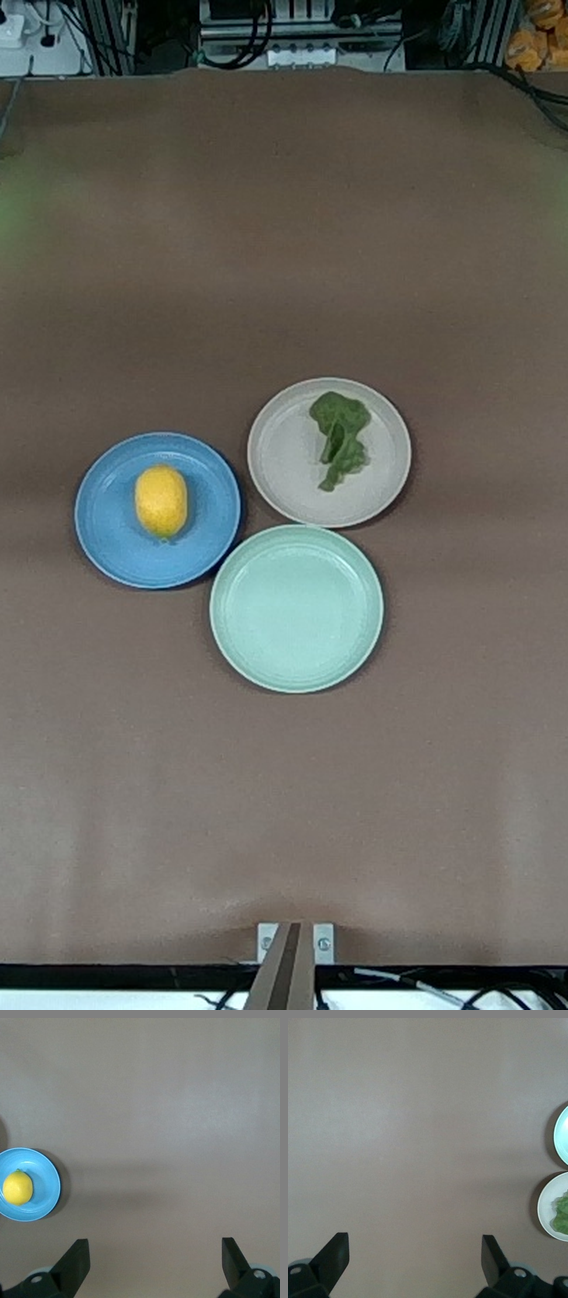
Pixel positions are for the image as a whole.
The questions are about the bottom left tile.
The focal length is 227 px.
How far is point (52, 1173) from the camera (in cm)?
59.8
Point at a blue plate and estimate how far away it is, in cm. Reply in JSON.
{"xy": [44, 1182], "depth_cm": 60.5}
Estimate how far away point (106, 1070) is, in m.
0.584
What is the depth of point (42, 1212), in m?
0.604
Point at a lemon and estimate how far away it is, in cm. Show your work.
Location: (17, 1187)
Edges: (7, 1178), (29, 1200)
Span in the image = sqrt((29 - 7)**2 + (1200 - 1178)**2) = 31 px
Physical span ~ 7.6 cm
Depth = focal length * physical span / span in the image = 227 * 7.6 / 31 = 55.7 cm
